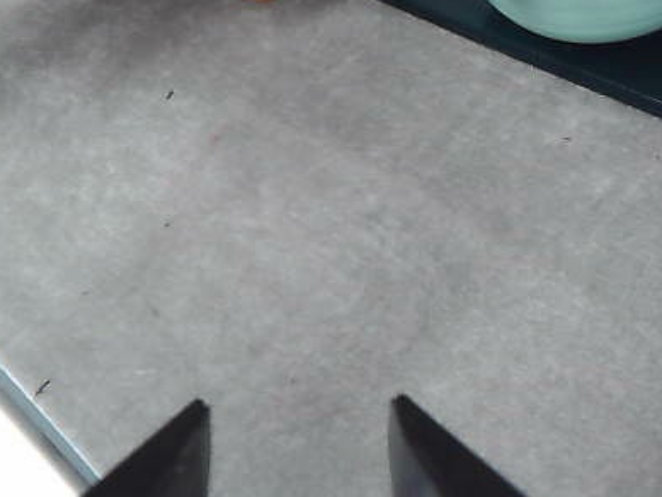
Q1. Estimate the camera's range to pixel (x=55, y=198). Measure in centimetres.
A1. 38.6 cm

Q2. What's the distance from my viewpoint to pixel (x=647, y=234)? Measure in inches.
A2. 11.4 in

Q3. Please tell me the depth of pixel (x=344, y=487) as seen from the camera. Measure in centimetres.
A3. 28.2 cm

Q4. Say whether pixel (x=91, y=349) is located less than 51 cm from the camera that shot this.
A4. yes

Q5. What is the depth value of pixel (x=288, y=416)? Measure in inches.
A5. 11.8 in

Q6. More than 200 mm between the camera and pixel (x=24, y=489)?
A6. yes

